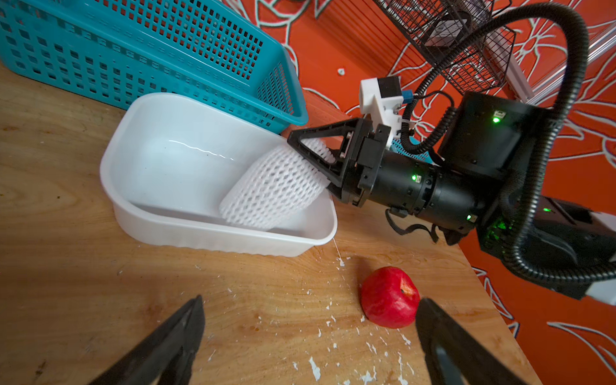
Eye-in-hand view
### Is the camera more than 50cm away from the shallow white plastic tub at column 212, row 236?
no

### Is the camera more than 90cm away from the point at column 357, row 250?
no

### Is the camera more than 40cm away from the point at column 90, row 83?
no

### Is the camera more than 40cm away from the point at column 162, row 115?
no

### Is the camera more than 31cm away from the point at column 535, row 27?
yes

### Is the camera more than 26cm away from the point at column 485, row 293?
yes

